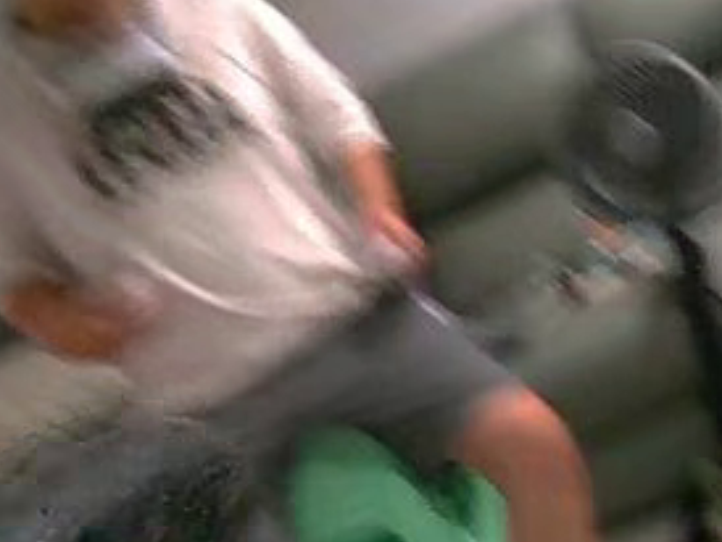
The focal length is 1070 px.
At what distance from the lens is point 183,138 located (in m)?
1.244

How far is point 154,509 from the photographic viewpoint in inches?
3.30

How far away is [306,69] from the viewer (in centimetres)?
129.5

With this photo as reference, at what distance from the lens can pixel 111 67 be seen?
1.230 meters

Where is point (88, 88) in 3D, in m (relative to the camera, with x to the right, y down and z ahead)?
(-0.291, -0.194, 1.232)

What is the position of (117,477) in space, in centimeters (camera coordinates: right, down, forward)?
(-1.8, 1.5, 8.1)

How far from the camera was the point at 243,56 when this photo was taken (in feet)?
4.190

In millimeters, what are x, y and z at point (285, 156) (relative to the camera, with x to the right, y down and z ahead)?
(-84, -130, 1282)

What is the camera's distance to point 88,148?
4.076 feet

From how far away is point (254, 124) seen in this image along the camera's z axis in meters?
1.260

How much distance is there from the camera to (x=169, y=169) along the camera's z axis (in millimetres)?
1245

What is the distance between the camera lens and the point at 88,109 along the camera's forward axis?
1.236m
